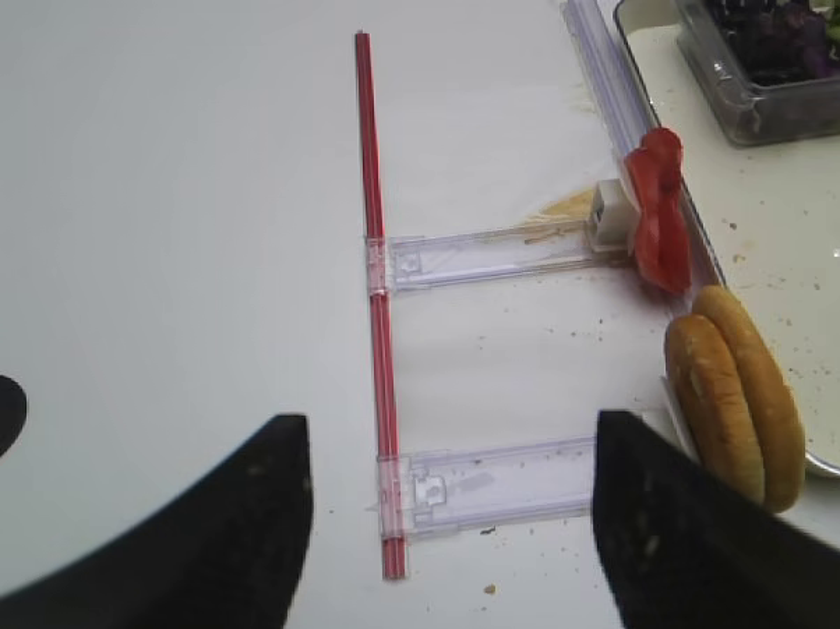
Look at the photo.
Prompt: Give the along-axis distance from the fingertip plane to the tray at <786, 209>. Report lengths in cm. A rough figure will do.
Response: 30 cm

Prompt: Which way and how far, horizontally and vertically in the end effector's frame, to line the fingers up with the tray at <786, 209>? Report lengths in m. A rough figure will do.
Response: 0.20 m to the right, 0.03 m down

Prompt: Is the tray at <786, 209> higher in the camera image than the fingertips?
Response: yes

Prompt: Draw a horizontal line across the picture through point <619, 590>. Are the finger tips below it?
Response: no

